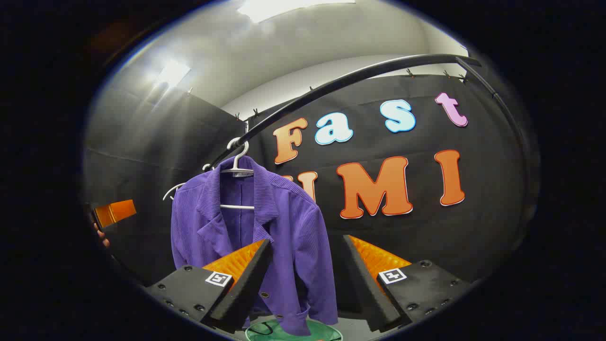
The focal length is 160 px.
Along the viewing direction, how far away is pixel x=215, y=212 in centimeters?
30 centimeters.
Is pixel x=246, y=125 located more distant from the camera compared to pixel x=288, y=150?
Yes.
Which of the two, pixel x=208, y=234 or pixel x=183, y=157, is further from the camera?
Pixel x=183, y=157.
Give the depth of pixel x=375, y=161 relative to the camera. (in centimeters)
72 centimeters.
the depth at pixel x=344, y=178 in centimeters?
79 centimeters.
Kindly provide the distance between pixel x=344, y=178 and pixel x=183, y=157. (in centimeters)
111 centimeters.
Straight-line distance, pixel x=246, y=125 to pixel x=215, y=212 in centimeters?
140 centimeters.
